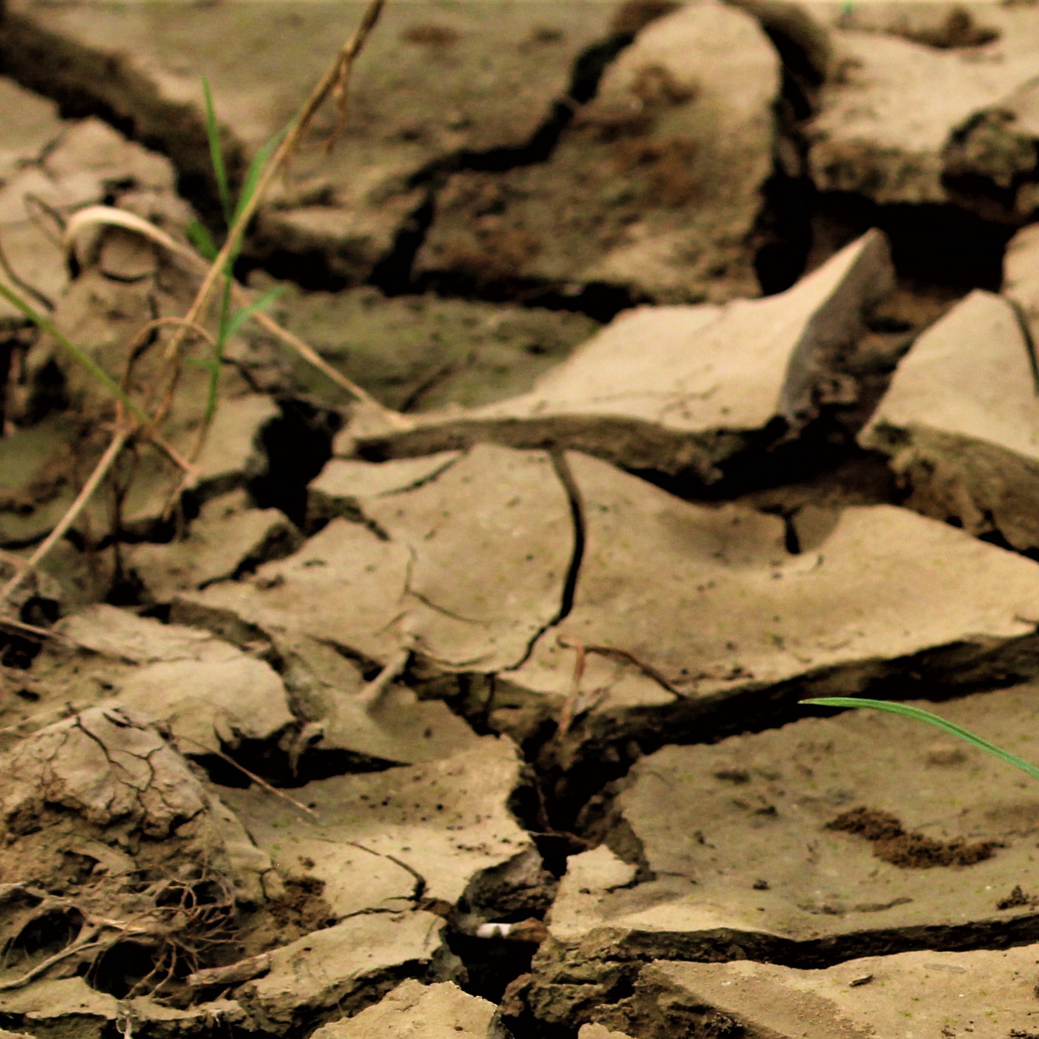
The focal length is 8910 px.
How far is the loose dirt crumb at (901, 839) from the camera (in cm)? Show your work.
Opposite edges: (830, 820), (983, 862)
True size: about 2.6 cm
Size in the image = sqrt((983 - 830)^2 + (862 - 820)^2) = 159 px
Depth = focal length * true size / size in the image = 8910 * 2.6 / 159 = 145.7 cm
